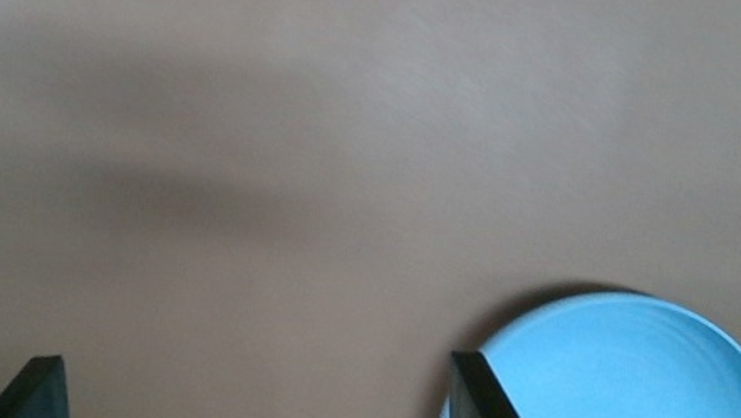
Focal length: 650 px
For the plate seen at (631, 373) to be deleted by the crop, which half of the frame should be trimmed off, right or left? right
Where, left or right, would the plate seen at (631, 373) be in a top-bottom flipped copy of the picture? right
